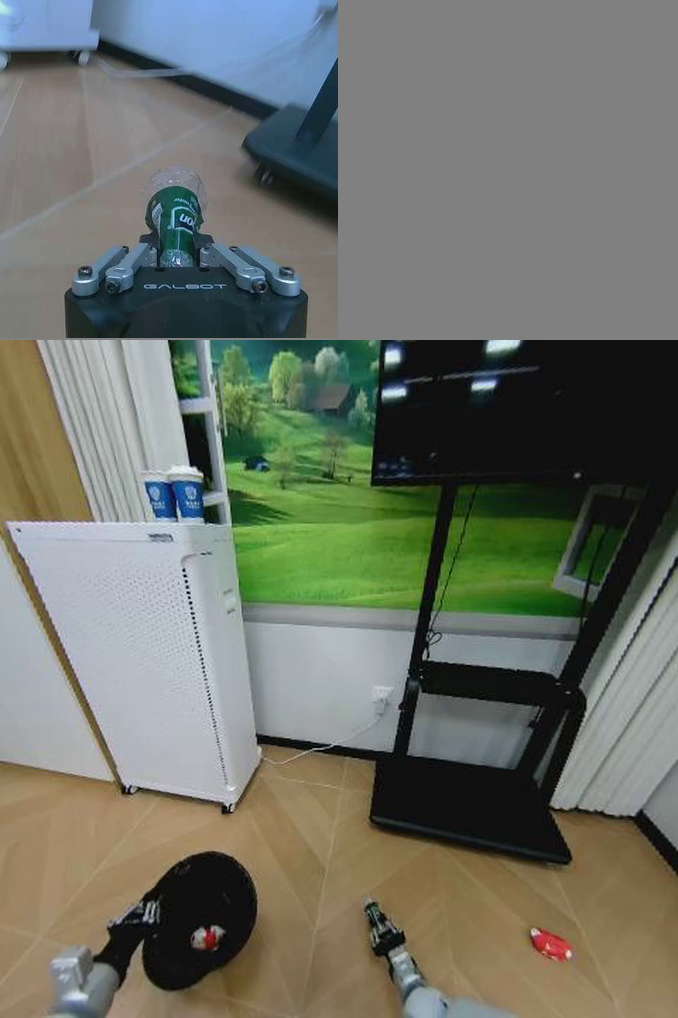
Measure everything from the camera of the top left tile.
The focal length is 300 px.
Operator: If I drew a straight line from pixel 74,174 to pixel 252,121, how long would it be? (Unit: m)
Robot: 0.619
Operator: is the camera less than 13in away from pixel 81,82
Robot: No.
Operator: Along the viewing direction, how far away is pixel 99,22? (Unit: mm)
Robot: 1081
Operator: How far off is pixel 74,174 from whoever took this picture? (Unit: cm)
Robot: 43.4
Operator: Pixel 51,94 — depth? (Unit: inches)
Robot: 26.4
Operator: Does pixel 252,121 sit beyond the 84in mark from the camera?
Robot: No.
